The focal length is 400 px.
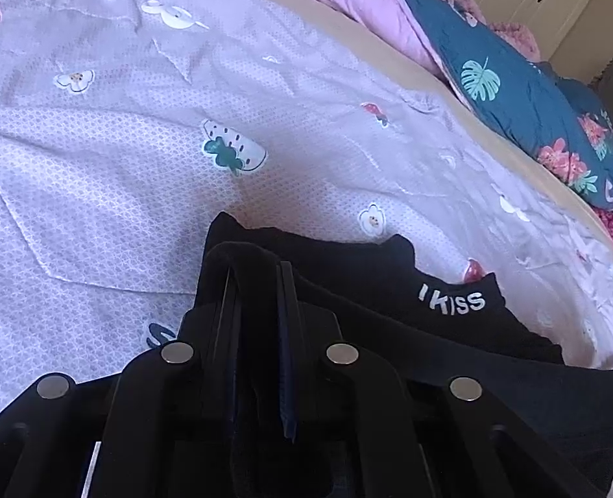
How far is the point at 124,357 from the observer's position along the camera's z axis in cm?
18.9

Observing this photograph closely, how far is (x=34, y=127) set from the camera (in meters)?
0.214

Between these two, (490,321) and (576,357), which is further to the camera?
(576,357)

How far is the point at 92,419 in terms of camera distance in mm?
67

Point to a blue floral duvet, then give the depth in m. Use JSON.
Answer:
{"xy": [504, 79], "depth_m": 0.888}

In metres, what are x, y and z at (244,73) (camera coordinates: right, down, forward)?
(-0.066, -0.194, 0.410)

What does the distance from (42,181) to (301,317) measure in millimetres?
200

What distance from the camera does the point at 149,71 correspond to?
1.054 feet

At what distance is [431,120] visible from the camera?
0.645 meters

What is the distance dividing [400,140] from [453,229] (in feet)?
0.478

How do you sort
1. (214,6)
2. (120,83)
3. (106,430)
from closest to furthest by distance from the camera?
(106,430) < (120,83) < (214,6)

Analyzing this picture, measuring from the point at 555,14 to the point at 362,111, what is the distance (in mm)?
2784

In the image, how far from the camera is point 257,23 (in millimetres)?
469

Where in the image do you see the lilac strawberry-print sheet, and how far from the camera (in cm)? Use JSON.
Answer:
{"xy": [31, 170], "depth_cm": 20.2}

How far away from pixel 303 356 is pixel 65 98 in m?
0.275

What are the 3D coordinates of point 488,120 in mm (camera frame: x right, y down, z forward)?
(488, -313, 934)

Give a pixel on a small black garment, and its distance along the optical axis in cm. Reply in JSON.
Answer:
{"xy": [446, 306], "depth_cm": 34.6}

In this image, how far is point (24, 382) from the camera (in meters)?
0.148

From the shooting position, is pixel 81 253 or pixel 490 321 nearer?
pixel 81 253

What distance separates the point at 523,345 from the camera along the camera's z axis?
376mm
